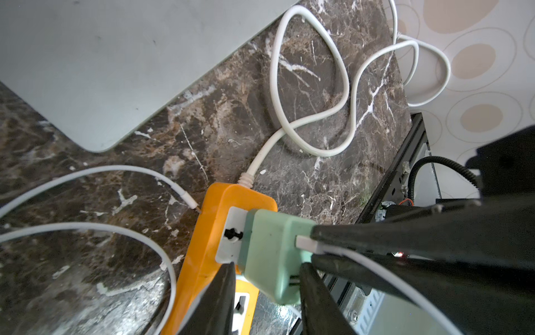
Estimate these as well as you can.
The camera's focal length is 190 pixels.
Input: Tell me the end-effector-frame translation to the mint-green charger seen at 272,254. In mm, please.
Output: Right: 4 mm, up: 5 mm and forward: 6 mm.
Input: How far is the orange strip seen at 209,231 from the end of the gripper fingers? In mm, please.
Output: 43 mm.
